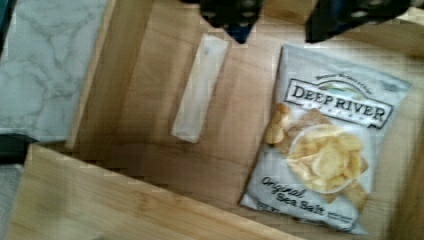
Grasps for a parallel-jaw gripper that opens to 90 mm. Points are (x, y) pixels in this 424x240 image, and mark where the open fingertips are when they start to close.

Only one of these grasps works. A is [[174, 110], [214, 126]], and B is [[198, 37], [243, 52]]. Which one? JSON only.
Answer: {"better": "A", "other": "off_balance"}

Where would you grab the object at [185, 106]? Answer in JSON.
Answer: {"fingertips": [[182, 83], [224, 97]]}

